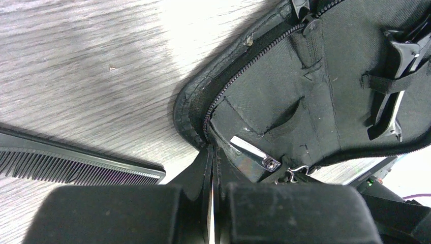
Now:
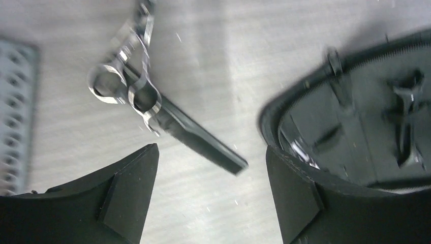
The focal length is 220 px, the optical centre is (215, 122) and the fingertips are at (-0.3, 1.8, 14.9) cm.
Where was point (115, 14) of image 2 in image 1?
out of view
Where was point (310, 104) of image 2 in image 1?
[257, 74]
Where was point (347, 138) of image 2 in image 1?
[310, 111]
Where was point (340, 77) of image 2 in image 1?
[306, 21]
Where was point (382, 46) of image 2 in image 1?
out of view
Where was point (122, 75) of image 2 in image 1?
out of view
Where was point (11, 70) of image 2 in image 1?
out of view
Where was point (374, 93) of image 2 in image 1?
[354, 45]
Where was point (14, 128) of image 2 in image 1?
out of view
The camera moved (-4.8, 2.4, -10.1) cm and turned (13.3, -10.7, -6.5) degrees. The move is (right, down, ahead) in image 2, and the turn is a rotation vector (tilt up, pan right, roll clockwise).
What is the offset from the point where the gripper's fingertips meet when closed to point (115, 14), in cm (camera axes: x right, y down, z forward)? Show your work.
Same point in image 1: out of view, so can't triangulate
Estimated depth ~ 15.9 cm
Right of the camera = (x - centre x) * depth / focal length = (115 - 215) * 15.9 / 220 = -7.2 cm
Down from the camera = (y - centre y) * depth / focal length = (14 - 122) * 15.9 / 220 = -7.8 cm
Offset = (right, down, depth) - fingertips = (-7.2, -7.8, 15.9) - (-0.3, 1.8, 14.9) = (-6.9, -9.6, 1.0) cm
Between the fingers? no
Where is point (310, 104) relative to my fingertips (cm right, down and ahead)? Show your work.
Same point in image 1: (257, 74)
Lens distortion: small
With the camera's turn undone = (257, 74) rotated by (-13.3, 10.7, 6.5) degrees = (303, 132)
Disparity in y = 132 - 104 = 28 px
Pixels from centre = 132 - 122 = 10 px
Depth = (focal length * move down - pixels from centre * move ahead) / disparity = (220 * 2.4 - 10 * (-10.1)) / 28 = (528 - (-101)) / 28 = 629 / 28 = 22.5 cm
Right of the camera = (x - centre x) * depth / focal length = (310 - 215) * 22.5 / 220 = 9.7 cm
Down from the camera = (y - centre y) * depth / focal length = (104 - 122) * 22.5 / 220 = -1.8 cm
Offset = (right, down, depth) - fingertips = (9.7, -1.8, 22.5) - (-0.3, 1.8, 14.9) = (10.0, -3.6, 7.6) cm
Between the fingers? no
